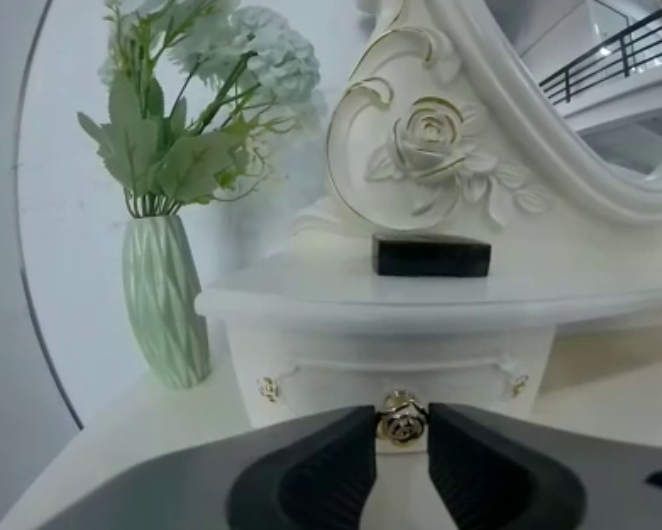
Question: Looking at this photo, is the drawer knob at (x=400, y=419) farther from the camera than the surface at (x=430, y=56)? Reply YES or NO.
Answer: NO

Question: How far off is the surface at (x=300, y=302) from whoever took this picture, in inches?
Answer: around 3.9in

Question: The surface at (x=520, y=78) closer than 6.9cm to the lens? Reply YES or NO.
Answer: NO

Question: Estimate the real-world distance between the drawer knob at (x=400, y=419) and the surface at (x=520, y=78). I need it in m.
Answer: around 0.271m

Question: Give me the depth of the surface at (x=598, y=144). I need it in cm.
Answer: around 16.7cm

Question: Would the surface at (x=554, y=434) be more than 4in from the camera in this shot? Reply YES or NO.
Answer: NO

